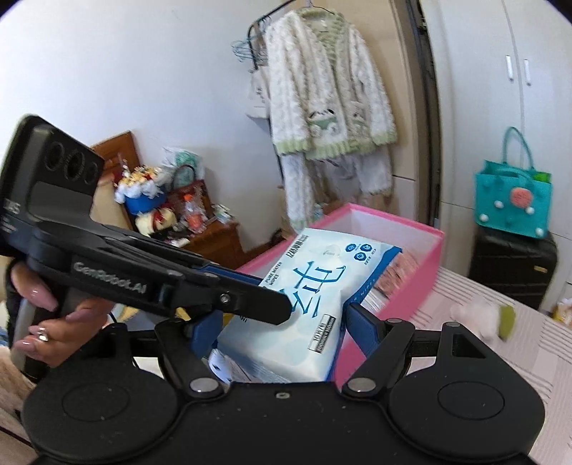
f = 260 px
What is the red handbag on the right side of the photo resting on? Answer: The handbag is teal rather than red, and it is resting on a black, box-like object.
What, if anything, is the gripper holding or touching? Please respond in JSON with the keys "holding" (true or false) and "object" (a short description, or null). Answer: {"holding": true, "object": "white box with blue line drawings and a blue edge"}
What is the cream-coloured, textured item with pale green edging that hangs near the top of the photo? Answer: It is a garment that resembles a jacket or cardigan.
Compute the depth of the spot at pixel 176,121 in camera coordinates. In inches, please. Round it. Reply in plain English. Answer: I'd say 48 in.
